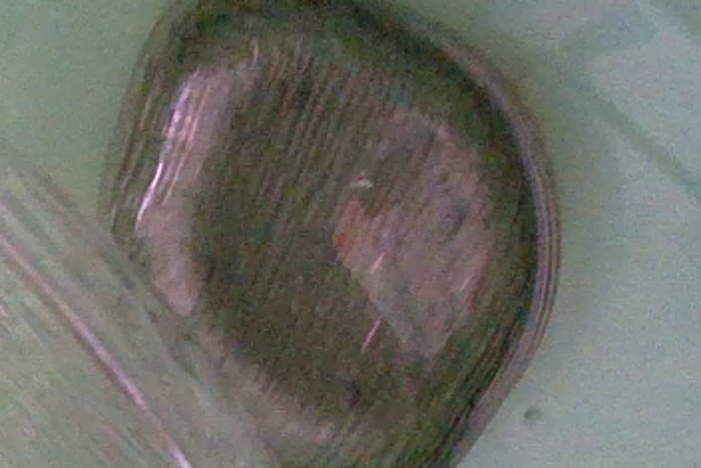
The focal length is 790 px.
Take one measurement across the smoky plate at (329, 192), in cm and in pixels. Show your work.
True span ≈ 12.4 cm
Edge pixels: (189, 327), (515, 98)
Span in the image = √((515 - 189)² + (327 - 98)²) = 398 px
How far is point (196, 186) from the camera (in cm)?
24.6
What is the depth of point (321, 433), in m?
0.248
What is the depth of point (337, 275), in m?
0.229
